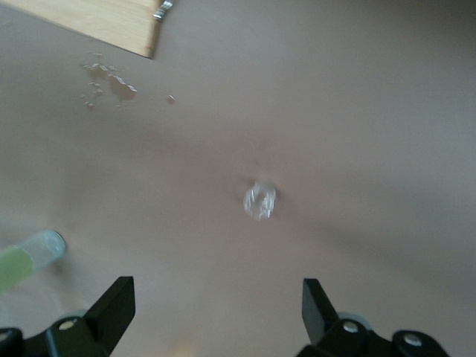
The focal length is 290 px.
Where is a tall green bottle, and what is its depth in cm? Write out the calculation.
Location: (30, 256)
Opposite edges: (18, 244), (34, 270)
Size in the image = sqrt((34 - 18)^2 + (270 - 244)^2) = 31 px
Real size ≈ 6.5 cm
Distance = focal length * real size / size in the image = 290 * 6.5 / 31 = 60.8 cm
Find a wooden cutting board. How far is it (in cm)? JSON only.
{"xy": [97, 19], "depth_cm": 48.5}
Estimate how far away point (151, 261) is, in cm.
62.1
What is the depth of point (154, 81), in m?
0.510
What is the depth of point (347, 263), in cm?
51.6
